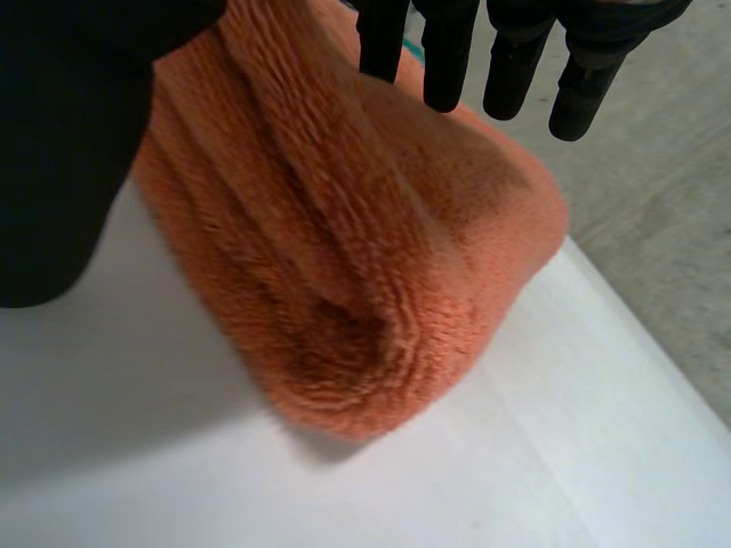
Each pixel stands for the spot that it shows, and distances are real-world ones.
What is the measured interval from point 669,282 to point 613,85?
11.51 inches

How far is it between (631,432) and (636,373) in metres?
0.125

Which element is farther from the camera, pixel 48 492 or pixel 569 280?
pixel 569 280

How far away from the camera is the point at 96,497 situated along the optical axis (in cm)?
10.0

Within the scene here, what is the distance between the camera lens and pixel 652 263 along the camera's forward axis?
61.5 cm

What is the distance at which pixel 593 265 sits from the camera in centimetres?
65.8

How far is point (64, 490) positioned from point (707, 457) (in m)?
0.459

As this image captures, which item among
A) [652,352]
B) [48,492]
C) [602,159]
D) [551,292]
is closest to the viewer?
[48,492]

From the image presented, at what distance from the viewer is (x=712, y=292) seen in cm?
57.5

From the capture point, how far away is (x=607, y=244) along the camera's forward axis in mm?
650

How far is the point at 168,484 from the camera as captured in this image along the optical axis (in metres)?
0.110

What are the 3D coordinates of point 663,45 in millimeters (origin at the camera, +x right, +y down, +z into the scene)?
(412, -308, 609)

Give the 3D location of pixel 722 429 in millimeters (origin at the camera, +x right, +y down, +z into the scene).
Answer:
(412, 182, 508)

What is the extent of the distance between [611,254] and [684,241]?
0.088 meters

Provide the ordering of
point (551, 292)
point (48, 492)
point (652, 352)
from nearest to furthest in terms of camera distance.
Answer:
1. point (48, 492)
2. point (551, 292)
3. point (652, 352)

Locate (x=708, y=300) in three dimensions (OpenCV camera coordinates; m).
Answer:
(0.450, 0.040, 0.577)

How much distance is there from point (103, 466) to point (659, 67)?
763mm

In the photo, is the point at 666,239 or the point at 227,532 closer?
the point at 227,532

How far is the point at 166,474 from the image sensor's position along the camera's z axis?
4.39 inches

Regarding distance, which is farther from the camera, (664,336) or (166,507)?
(664,336)

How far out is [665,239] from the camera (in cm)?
60.7

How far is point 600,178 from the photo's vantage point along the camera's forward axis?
2.153 ft

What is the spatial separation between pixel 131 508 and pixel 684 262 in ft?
2.267
